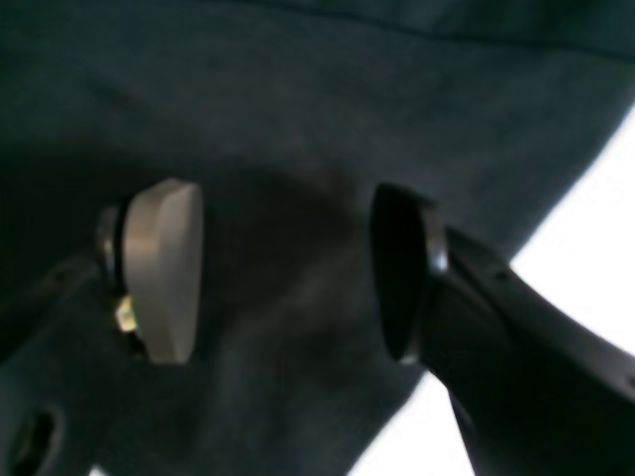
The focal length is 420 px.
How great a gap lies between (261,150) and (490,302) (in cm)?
7.4

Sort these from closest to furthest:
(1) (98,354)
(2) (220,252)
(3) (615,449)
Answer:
(3) (615,449) → (1) (98,354) → (2) (220,252)

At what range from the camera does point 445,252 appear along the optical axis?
0.269 ft

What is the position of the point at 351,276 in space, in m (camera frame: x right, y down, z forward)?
(0.009, 0.010, 0.116)

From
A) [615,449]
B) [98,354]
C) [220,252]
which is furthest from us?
[220,252]

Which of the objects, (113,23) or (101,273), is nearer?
(101,273)

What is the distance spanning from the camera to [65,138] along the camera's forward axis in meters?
0.119

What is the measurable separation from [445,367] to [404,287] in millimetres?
17

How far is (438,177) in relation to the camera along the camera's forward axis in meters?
0.121

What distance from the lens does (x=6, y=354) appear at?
0.186ft

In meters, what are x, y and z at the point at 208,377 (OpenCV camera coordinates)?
(-0.030, 0.038, 0.112)

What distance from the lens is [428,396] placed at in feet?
0.427

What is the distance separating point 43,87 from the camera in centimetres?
11.9

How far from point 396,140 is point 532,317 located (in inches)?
2.71

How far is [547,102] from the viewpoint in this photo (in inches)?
5.63

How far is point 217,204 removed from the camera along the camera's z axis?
117 millimetres

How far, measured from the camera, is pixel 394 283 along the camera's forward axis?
95 millimetres

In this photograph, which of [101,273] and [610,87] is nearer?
[101,273]

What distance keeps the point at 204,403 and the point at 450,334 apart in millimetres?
69

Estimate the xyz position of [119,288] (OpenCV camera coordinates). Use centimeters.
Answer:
(-4.0, 1.0, 8.1)

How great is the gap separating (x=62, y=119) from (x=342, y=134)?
0.275 feet

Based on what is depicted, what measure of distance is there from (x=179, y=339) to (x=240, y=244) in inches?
1.37

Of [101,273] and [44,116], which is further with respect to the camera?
[44,116]
